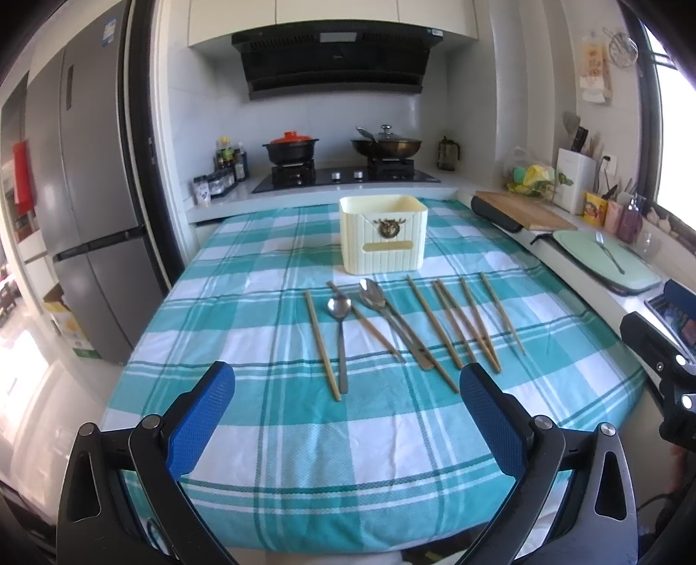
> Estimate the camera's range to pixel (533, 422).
About 63 mm.
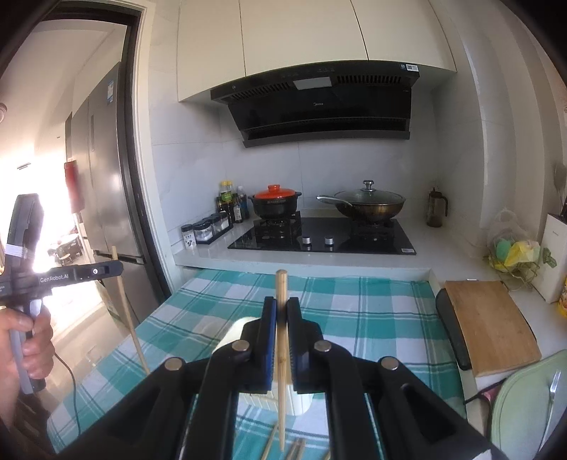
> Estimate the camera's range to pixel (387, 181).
About 1035 mm.
